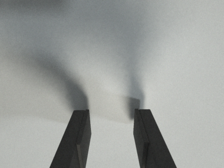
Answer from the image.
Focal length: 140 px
[request] distance camera the spot at pixel 148,96
Use mm. Tell me briefly.
[reply] 93 mm.
[request] How far is the spot at pixel 223,28 from where the picture was taken? Use mm. Answer in a sentence.
[reply] It's roughly 77 mm from the lens.
[request] What is the distance between the camera and the spot at pixel 120,161? Use mm. Answer in a sentence.
[reply] The camera is 117 mm from the spot at pixel 120,161.
[request] what is distance of the spot at pixel 88,84 to the camera
Use mm. Tell me briefly.
[reply] 88 mm, roughly.
[request] Please report the distance between the lens and the spot at pixel 216,17. Use mm. Answer in a sentence.
[reply] I'd say 75 mm.
[request] What distance separates the spot at pixel 223,28 from the spot at pixel 16,139? Use mm. Tell me briefly.
[reply] Approximately 156 mm.
